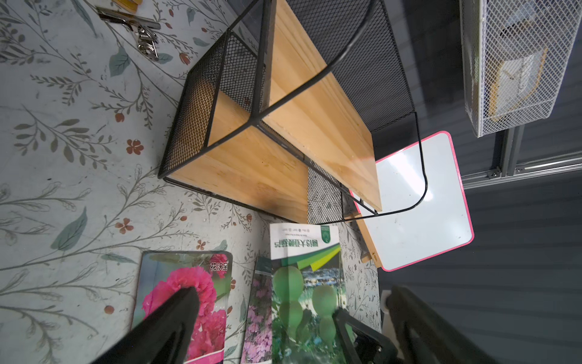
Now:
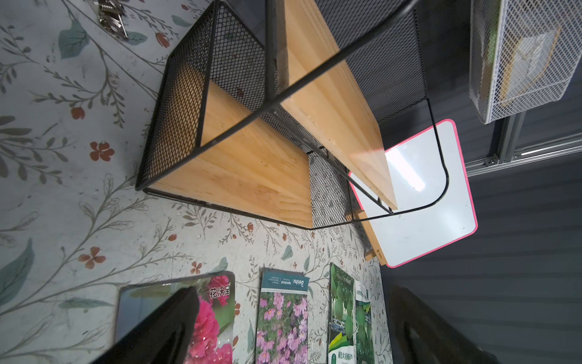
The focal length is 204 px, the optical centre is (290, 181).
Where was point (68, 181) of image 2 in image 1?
[110, 168]
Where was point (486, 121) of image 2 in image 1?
[479, 135]
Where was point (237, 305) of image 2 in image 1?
[233, 281]
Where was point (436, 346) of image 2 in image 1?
on the gripper
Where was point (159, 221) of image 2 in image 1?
[174, 204]
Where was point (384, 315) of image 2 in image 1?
[378, 316]
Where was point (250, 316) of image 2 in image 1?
[244, 292]
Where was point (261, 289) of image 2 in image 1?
[255, 271]
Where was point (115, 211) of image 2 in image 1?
[142, 193]
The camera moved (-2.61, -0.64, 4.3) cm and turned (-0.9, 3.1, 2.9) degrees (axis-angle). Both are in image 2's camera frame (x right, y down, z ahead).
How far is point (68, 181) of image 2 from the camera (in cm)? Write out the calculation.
Match in image 1: (110, 168)
Lens distortion: small
With the camera's turn undone = (110, 168) rotated by (0.9, -3.1, -2.9) degrees = (89, 174)
Disparity in x = 89 - 68 = 21 px
Pixels from centre = 89 - 290 = -201 px
Depth = (focal length * move right - pixels from centre * move ahead) / disparity = (204 * (-2.61) - (-201) * 4.3) / 21 = (-532.44 - (-864.3)) / 21 = 331.86 / 21 = 15.8 cm
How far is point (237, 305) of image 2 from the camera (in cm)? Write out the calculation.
Match in image 1: (233, 281)
Lens distortion: small, but non-square pixels can throw off triangulation
Depth by eye: about 24.3 cm
